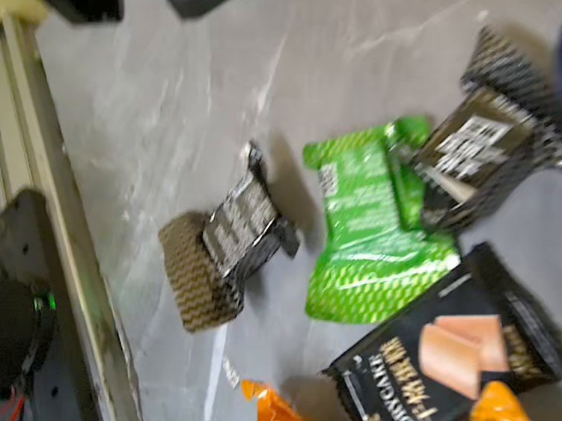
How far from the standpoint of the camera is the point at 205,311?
24.6 centimetres

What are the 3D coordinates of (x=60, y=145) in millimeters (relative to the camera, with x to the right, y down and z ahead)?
(-162, -47, 398)

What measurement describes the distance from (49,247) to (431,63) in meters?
0.26

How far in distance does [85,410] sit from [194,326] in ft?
0.31

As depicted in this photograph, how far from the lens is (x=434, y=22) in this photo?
23.6 cm

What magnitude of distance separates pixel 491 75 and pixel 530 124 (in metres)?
0.03

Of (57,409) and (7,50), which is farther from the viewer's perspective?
(7,50)

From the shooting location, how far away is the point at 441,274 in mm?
199

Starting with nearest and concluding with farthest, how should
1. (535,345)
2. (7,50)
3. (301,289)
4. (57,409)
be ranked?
(535,345) → (301,289) → (57,409) → (7,50)

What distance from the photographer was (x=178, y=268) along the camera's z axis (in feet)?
0.86

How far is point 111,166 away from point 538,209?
268 millimetres

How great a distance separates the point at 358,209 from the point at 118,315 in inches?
6.50

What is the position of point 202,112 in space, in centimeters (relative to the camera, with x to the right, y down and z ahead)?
(-4.6, -5.7, 31.5)

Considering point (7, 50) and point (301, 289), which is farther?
point (7, 50)

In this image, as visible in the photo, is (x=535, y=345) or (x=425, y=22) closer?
(x=535, y=345)

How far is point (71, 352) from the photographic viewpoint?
30.9cm

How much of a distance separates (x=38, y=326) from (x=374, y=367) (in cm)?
21.5

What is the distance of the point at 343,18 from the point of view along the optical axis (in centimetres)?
27.0

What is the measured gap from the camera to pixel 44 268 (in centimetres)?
33.6

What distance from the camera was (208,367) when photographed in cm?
26.3

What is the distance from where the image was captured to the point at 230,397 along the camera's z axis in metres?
0.25

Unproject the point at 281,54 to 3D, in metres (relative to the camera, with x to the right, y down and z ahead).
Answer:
(0.002, -0.085, 0.290)

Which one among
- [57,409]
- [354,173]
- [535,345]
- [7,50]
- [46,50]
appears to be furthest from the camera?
[7,50]
